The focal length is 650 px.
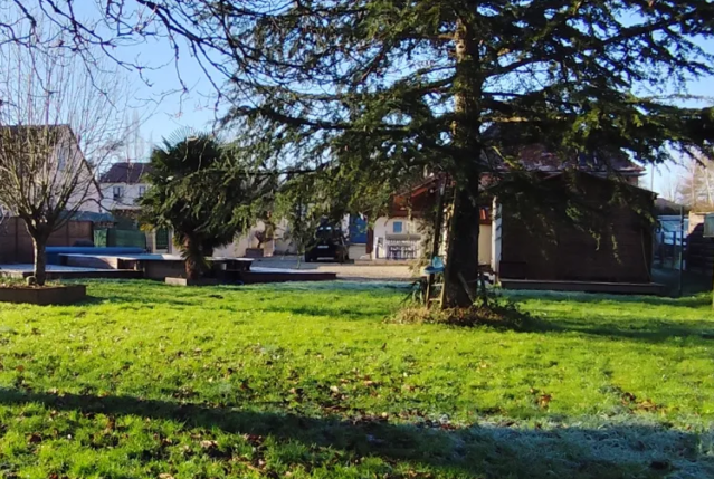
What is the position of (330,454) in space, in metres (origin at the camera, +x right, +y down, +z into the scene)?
(-0.19, 1.51, 4.46)

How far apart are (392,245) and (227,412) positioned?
31.7 m

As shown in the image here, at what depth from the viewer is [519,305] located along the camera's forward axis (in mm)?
12858

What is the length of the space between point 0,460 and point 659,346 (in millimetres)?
8290

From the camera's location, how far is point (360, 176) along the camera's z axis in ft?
29.0

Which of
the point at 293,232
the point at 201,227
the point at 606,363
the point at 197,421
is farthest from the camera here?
the point at 201,227

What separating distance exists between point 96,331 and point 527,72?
6.91m

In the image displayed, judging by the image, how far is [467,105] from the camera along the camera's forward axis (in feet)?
31.7

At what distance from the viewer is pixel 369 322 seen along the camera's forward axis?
1047cm

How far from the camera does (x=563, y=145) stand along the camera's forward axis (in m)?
9.11

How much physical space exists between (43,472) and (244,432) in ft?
5.02

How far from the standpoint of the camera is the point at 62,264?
2335 cm

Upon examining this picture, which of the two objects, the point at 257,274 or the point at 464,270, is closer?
the point at 464,270

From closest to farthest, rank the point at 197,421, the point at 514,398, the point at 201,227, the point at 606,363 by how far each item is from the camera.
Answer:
the point at 197,421 < the point at 514,398 < the point at 606,363 < the point at 201,227

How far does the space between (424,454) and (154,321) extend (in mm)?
6056

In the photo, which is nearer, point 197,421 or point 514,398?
point 197,421

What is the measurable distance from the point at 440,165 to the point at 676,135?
111 inches

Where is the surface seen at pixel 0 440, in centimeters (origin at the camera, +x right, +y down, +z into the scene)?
(-253, 143, 419)

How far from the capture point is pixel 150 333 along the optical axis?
27.6ft

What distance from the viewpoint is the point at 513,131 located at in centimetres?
982

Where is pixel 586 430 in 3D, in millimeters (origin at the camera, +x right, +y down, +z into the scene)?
(1737, 1494, 5276)

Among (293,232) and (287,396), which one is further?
(293,232)

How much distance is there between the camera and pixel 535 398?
6142 millimetres
